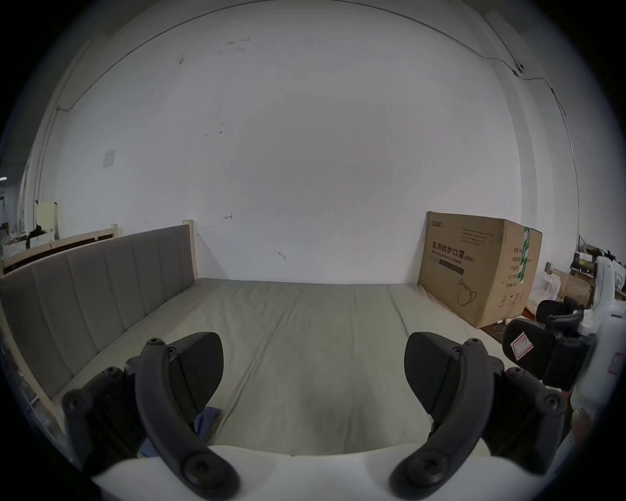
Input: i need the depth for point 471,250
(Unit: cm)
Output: 68.6 cm
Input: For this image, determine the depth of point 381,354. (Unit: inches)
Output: 20.2 in
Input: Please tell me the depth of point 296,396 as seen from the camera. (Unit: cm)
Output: 36.4 cm
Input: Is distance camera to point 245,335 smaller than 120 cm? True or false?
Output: true
